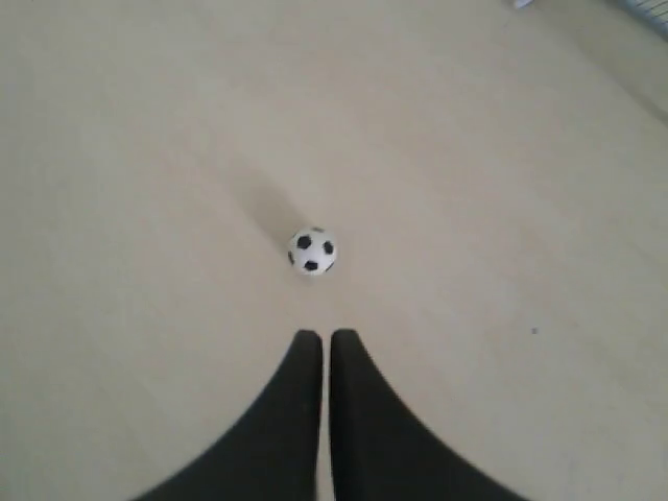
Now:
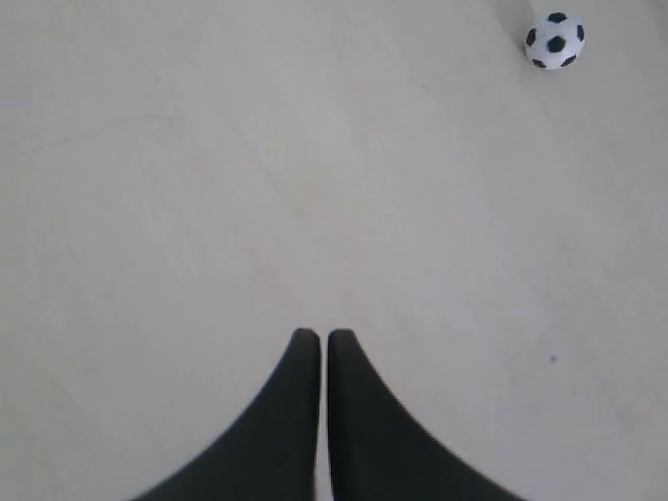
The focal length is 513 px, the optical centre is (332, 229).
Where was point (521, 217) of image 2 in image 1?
[482, 221]
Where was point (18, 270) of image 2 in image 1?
[119, 317]
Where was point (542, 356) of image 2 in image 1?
[524, 327]
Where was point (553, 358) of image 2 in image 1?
[534, 330]
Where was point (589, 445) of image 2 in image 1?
[591, 400]
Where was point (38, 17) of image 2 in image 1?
[122, 168]
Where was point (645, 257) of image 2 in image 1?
[617, 231]
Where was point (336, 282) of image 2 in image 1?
[331, 293]
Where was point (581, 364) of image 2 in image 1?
[567, 330]
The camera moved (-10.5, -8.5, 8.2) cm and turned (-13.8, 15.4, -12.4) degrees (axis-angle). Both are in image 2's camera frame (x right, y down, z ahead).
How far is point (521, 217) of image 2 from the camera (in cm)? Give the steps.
Match in image 1: (482, 221)
Lens distortion: small
With the camera's turn undone = (482, 221) rotated by (13.8, -15.4, 12.4) degrees = (354, 115)
Parallax in x = 354 - 521 = -167 px
Pixels from centre = 354 - 332 = 22 px
Depth = (focal length · move right - pixels from centre · move ahead) / parallax = (513 · (-10.5) - 22 · 8.2) / (-167) = (-5386.5 - 180.4) / (-167) = -5566.9 / (-167) = 33.3 cm
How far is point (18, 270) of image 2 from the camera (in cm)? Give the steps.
Match in image 1: (119, 317)
Lens distortion: small
With the camera's turn undone = (119, 317) rotated by (13.8, -15.4, 12.4) degrees = (-70, 124)
Parallax in y = 124 - 270 = -146 px
Pixels from centre = 124 - 229 = -105 px
Depth = (focal length · move down - pixels from centre · move ahead) / parallax = (513 · (-8.5) - (-105) · 8.2) / (-146) = (-4360.5 - (-861)) / (-146) = -3499.5 / (-146) = 24.0 cm
